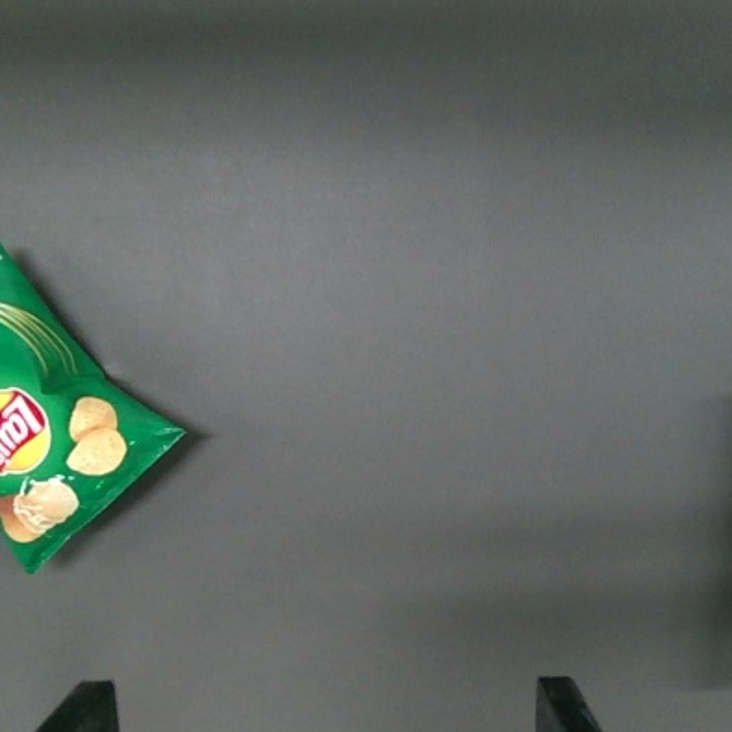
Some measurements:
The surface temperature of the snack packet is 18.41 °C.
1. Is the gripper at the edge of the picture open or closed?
Open
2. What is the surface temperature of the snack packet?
18.41 °C
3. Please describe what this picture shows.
A green bag of chips lies on a plain grey surface at the left edge of the view, with two dark gripper tips visible along the bottom.
4. Should the gripper go up or down in the onboard camera view so it's aimed squarely at the chip bag located at [12, 410]?
up
